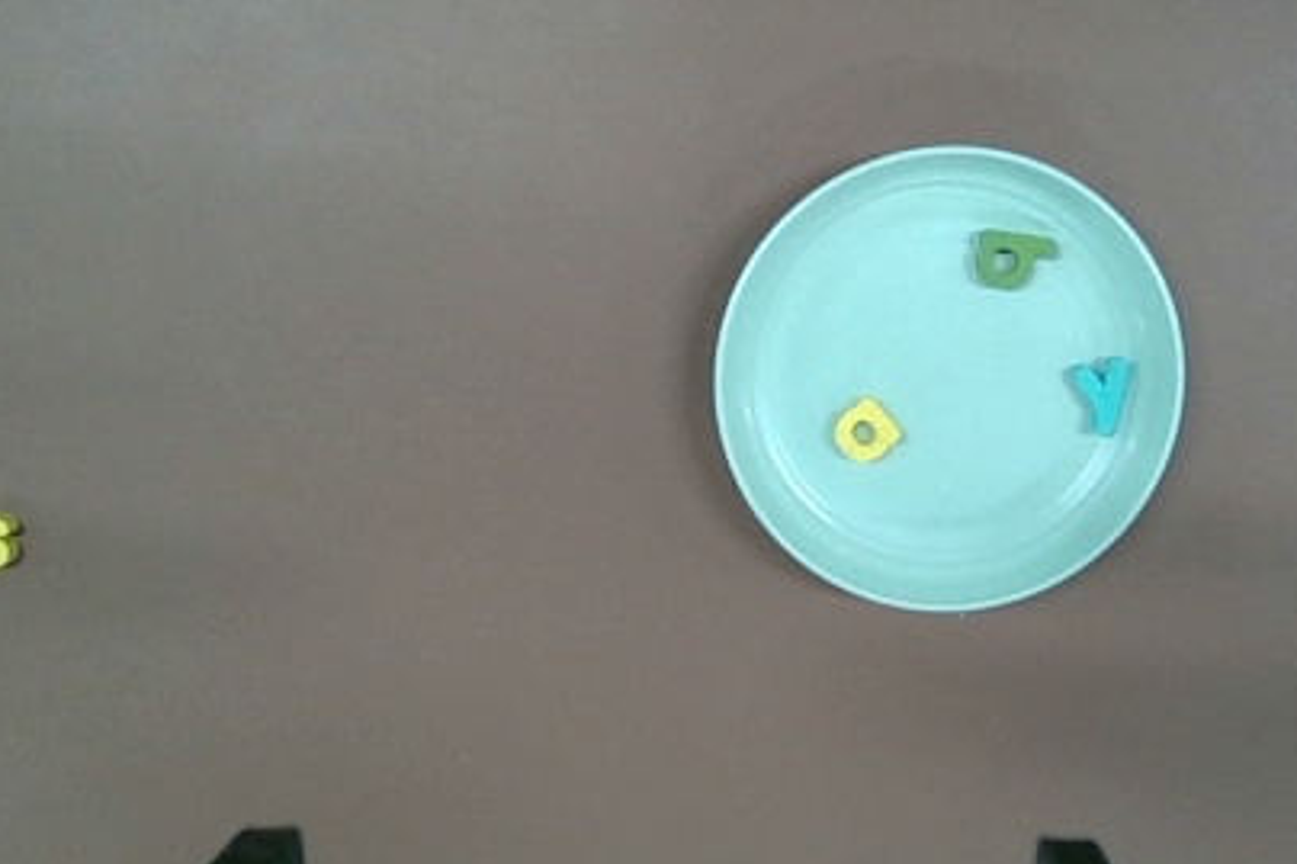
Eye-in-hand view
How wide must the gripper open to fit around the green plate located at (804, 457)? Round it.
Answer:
8 inches
